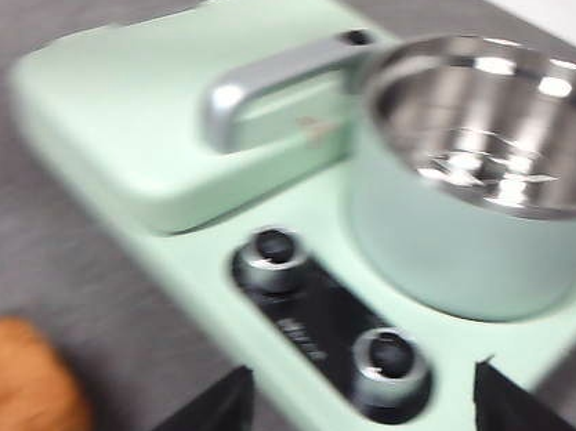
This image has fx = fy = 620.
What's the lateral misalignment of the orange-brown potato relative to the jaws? 0.153m to the left
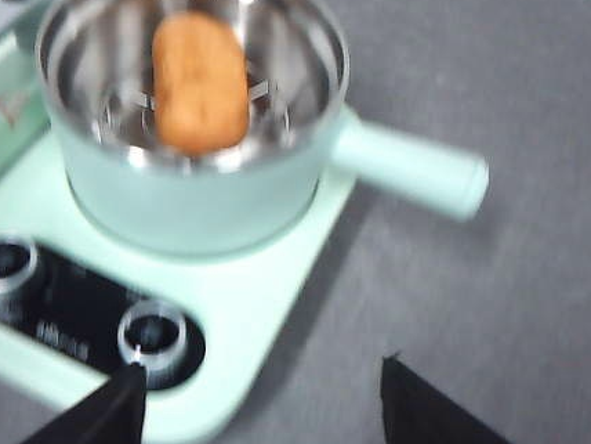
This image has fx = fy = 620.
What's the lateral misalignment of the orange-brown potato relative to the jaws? 0.032m to the left
